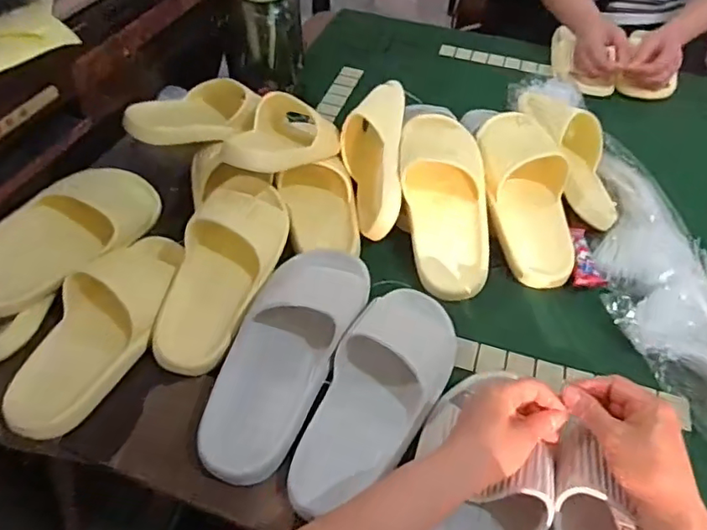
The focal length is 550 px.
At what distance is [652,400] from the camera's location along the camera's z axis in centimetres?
43.9

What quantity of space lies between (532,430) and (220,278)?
35.3 centimetres

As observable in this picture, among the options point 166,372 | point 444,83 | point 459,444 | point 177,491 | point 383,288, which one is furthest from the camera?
point 444,83

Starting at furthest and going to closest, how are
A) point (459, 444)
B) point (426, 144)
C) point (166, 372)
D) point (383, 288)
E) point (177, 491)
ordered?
point (426, 144) > point (383, 288) > point (166, 372) > point (177, 491) > point (459, 444)

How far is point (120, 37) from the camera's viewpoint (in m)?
0.650

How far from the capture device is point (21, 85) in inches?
20.73

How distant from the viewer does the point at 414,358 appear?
52.3 centimetres

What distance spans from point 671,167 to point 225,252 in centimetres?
70.3

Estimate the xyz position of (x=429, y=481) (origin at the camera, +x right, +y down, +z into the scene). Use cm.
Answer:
(5.8, 16.6, 42.4)

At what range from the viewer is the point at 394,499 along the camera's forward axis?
41.4 centimetres

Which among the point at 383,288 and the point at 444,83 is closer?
the point at 383,288

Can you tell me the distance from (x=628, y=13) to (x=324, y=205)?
827mm

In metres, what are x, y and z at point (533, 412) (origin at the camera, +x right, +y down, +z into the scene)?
(0.155, 0.127, 0.477)

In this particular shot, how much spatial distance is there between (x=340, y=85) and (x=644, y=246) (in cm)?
57.3

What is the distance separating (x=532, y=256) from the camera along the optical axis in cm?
67.6

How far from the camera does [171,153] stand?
788 mm

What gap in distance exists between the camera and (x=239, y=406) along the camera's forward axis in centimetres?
53.2

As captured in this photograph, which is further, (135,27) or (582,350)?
(135,27)

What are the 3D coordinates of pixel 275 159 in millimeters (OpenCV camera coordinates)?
(-94, -127, 668)

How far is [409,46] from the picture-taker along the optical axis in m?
1.109

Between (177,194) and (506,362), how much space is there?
1.684ft

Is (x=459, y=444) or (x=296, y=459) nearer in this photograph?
(x=459, y=444)

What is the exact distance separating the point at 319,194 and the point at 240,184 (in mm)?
121
